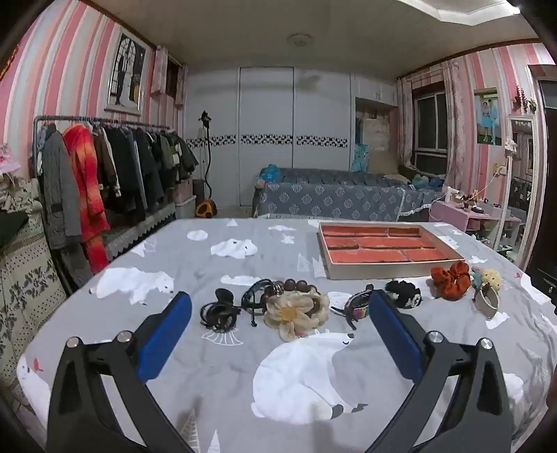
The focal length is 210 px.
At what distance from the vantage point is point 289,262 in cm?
43.8

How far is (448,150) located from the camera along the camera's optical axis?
191.4 centimetres

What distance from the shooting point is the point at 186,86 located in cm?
284.7

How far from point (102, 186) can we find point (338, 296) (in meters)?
1.492

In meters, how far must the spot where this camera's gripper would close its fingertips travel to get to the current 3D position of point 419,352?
0.092

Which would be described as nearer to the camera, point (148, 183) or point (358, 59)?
point (148, 183)

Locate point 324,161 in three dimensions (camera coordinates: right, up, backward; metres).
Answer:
(0.796, 1.162, -3.532)

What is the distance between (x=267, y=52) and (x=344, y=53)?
1226 millimetres

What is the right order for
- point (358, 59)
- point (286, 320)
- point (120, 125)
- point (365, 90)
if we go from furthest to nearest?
point (365, 90) > point (358, 59) > point (120, 125) > point (286, 320)

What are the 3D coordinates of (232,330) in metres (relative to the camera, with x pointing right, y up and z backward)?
(-0.062, -0.133, -0.254)

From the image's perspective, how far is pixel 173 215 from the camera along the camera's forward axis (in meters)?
2.549

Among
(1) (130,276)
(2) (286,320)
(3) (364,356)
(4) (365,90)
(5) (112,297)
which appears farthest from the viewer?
(4) (365,90)

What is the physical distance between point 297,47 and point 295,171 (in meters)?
2.094

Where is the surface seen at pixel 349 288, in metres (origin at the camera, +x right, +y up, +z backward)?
(0.122, -0.102, -0.348)

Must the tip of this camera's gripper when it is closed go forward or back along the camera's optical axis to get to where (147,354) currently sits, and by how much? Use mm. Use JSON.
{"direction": "back", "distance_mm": 73}

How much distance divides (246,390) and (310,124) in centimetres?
372.5

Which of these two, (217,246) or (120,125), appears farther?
(120,125)

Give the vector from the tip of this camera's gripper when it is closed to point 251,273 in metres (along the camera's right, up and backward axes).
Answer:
(-0.051, -0.049, -0.264)

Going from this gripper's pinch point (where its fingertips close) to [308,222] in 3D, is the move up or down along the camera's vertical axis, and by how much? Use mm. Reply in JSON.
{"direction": "up", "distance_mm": 55}

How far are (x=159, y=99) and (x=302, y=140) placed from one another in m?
2.413

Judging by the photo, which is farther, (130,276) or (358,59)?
(358,59)

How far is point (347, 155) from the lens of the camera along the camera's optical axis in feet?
11.461

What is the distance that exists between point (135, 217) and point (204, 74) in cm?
292.5

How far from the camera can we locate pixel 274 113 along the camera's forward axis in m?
3.238

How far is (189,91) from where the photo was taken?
2.979m

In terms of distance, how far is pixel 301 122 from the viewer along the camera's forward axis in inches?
129.78

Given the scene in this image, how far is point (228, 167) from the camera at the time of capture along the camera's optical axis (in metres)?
3.508
